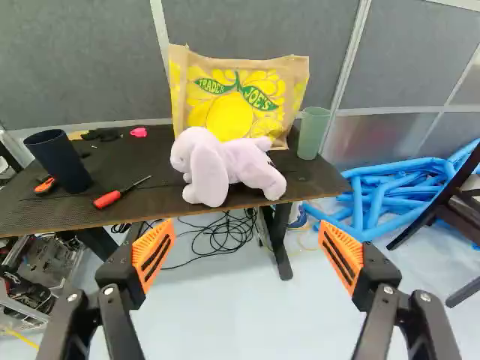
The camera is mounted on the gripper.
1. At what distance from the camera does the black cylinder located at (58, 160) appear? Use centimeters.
45.8
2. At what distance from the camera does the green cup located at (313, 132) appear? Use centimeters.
60.0
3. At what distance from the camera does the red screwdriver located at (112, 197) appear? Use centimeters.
49.6
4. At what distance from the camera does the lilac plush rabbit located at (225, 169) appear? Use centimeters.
43.4
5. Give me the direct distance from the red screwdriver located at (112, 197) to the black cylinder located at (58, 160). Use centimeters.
15.9
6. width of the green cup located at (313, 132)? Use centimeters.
7.8
